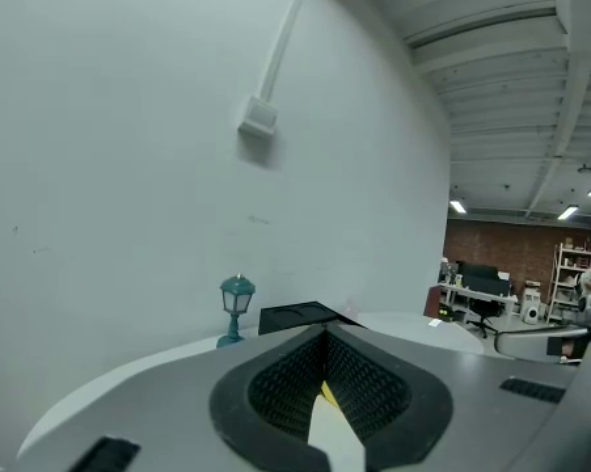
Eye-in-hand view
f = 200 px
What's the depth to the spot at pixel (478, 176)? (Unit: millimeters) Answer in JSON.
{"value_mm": 2707}
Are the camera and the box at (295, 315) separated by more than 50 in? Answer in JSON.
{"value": false}
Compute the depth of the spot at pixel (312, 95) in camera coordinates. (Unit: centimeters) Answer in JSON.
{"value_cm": 59}
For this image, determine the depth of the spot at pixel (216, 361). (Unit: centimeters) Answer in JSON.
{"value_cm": 7}
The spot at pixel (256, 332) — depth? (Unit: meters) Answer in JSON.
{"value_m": 0.54}
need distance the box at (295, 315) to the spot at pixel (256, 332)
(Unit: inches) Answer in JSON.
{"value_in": 5}
